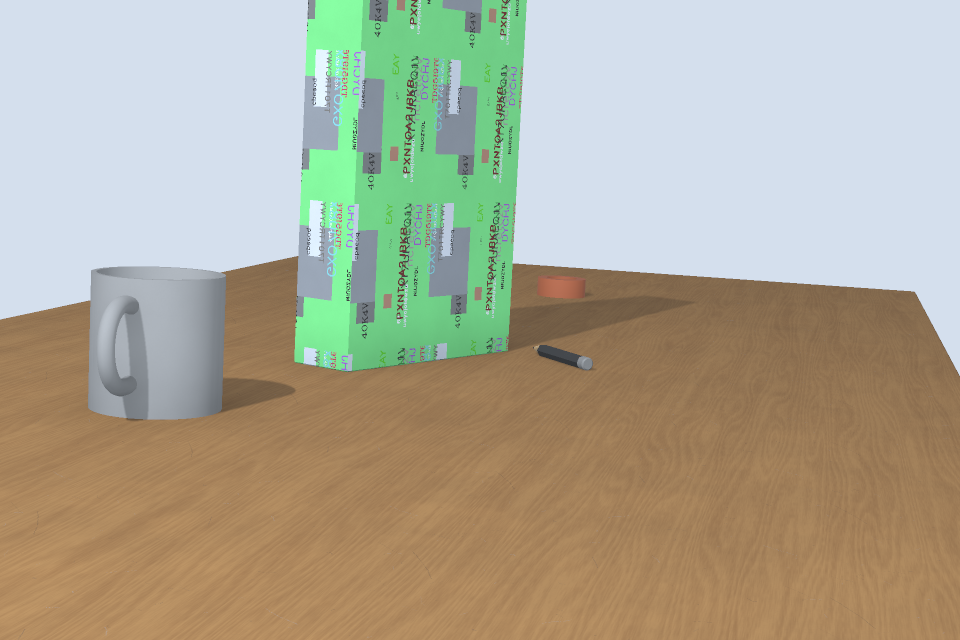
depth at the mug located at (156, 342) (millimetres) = 924
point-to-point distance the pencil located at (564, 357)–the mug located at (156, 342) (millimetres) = 391
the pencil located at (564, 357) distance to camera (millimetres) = 1226
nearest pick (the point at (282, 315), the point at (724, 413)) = point at (724, 413)
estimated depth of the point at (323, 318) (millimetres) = 1148
